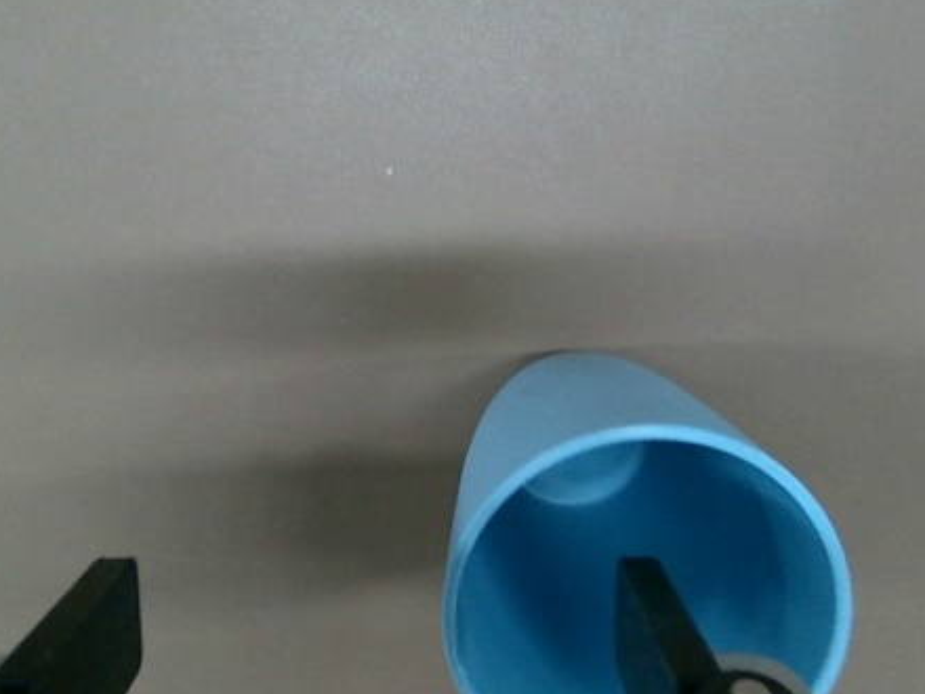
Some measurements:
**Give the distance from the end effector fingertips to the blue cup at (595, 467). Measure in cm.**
11.7

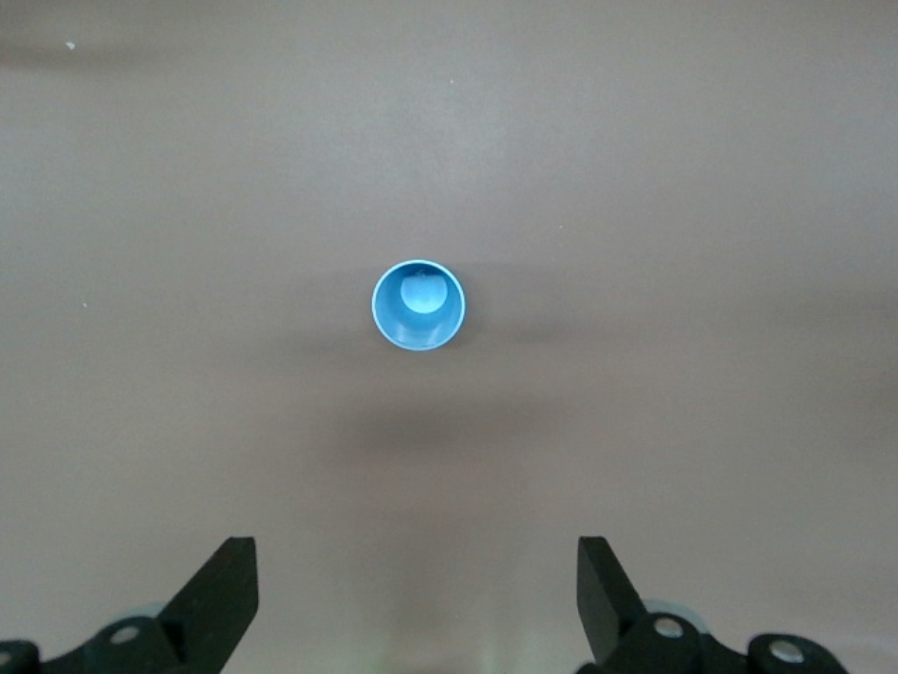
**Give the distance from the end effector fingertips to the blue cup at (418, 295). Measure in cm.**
41.4

